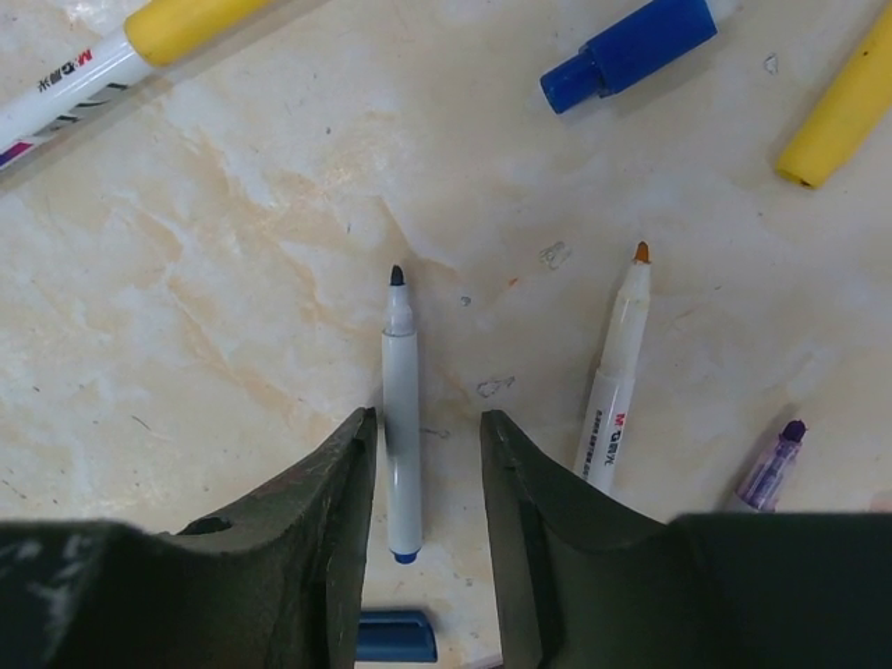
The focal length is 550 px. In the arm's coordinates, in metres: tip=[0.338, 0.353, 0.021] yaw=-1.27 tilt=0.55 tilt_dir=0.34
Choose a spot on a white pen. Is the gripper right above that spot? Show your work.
White pen: pixel (615, 377)
Where the gripper would land: (432, 409)
Gap right in the image ≈ 0.046 m
Gap up in the image ≈ 0.015 m
Image right, in the arm's axes = (cos(yaw), sin(yaw)) = (cos(-1.27), sin(-1.27)) = (0.296, -0.955)
Image up, in the arm's axes = (-sin(yaw), cos(yaw)) = (0.955, 0.296)
Move = gap right * image right + gap up * image up = 0.046 * (0.296, -0.955) + 0.015 * (0.955, 0.296) = (0.028, -0.039) m
New position = tip + move = (0.338, 0.353) + (0.028, -0.039) = (0.366, 0.314) m
Length of the move = sqrt(0.028^2 + (-0.039)^2) = 0.048 m
Lined up (within 0.02 m)? 0.048 >= 0.02, so no
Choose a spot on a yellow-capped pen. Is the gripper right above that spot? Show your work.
Yellow-capped pen: pixel (850, 110)
Where the gripper would land: (432, 409)
Gap right in the image ≈ 0.088 m
Gap up in the image ≈ 0.076 m
Image right, in the arm's axes = (cos(yaw), sin(yaw)) = (cos(-1.27), sin(-1.27)) = (0.296, -0.955)
Image up, in the arm's axes = (-sin(yaw), cos(yaw)) = (0.955, 0.296)
Move = gap right * image right + gap up * image up = 0.088 * (0.296, -0.955) + 0.076 * (0.955, 0.296) = (0.099, -0.062) m
New position = tip + move = (0.338, 0.353) + (0.099, -0.062) = (0.437, 0.291) m
Length of the move = sqrt(0.099^2 + (-0.062)^2) = 0.117 m
Lined up (within 0.02 m)? 0.117 >= 0.02, so no
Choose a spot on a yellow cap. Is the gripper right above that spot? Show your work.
Yellow cap: pixel (169, 28)
Where the gripper would land: (432, 409)
Gap right in the image ≈ -0.055 m
Gap up in the image ≈ 0.092 m
Image right, in the arm's axes = (cos(yaw), sin(yaw)) = (cos(-1.27), sin(-1.27)) = (0.296, -0.955)
Image up, in the arm's axes = (-sin(yaw), cos(yaw)) = (0.955, 0.296)
Move = gap right * image right + gap up * image up = -0.055 * (0.296, -0.955) + 0.092 * (0.955, 0.296) = (0.072, 0.080) m
New position = tip + move = (0.338, 0.353) + (0.072, 0.080) = (0.410, 0.433) m
Length of the move = sqrt(0.072^2 + 0.080^2) = 0.108 m
Lined up (within 0.02 m)? 0.108 >= 0.02, so no
